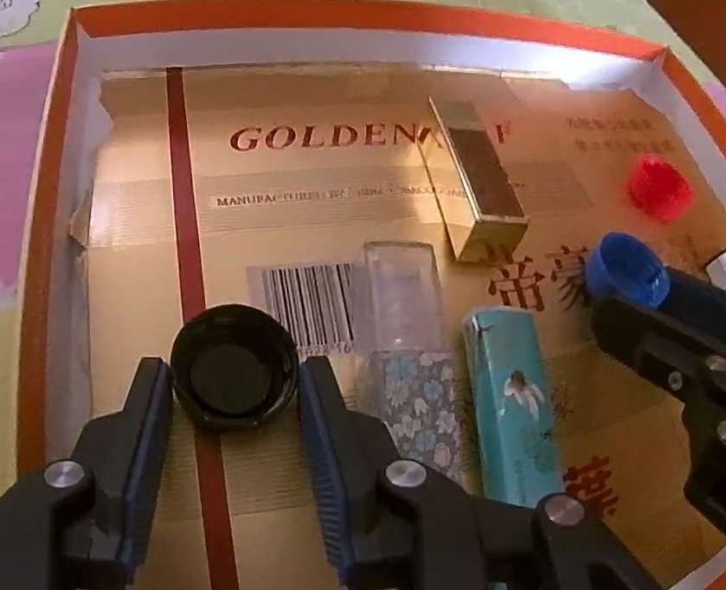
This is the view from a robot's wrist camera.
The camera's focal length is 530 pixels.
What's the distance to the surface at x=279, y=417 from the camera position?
Around 5.0 inches.
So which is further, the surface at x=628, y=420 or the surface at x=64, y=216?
Looks like the surface at x=628, y=420.
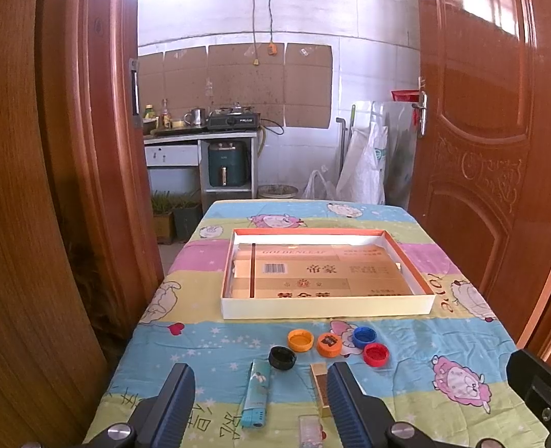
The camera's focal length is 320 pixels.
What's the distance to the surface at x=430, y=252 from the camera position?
Around 24.0 inches.
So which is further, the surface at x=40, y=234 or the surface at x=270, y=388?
Looks like the surface at x=270, y=388.
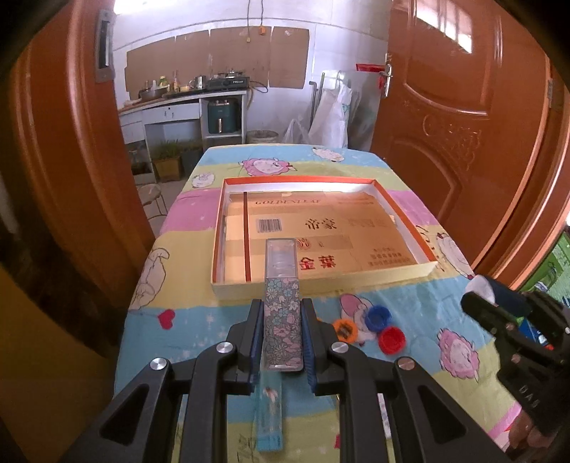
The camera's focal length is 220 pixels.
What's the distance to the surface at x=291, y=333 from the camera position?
Around 4.1 inches.
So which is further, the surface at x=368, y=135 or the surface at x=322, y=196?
Looks like the surface at x=368, y=135.
